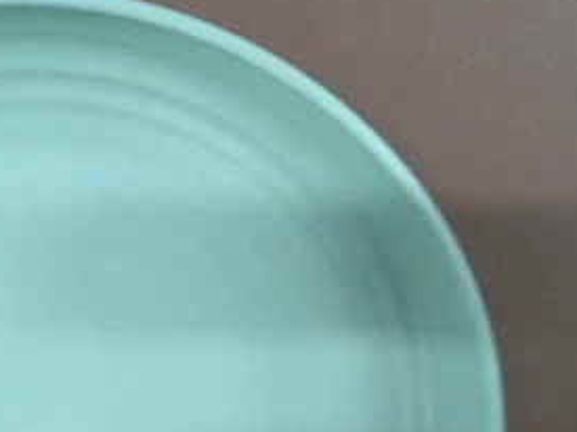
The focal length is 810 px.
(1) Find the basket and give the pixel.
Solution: I can't spot any basket.
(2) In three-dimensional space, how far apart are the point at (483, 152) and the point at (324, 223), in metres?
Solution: 0.045 metres
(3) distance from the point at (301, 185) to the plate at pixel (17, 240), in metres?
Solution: 0.062 metres
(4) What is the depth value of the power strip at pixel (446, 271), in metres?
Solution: There isn't a power strip in this view.
